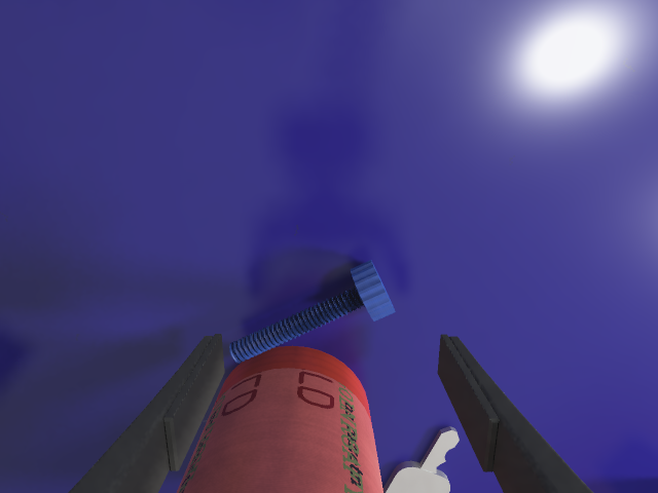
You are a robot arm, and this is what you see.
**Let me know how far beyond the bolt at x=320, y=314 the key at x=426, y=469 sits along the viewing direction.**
2.8 centimeters

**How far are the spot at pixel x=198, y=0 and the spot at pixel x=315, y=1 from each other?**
3.5 centimeters

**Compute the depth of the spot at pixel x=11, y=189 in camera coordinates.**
12.9 centimeters

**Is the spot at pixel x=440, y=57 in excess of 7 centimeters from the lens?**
yes

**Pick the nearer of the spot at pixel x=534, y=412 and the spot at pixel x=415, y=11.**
the spot at pixel x=415, y=11

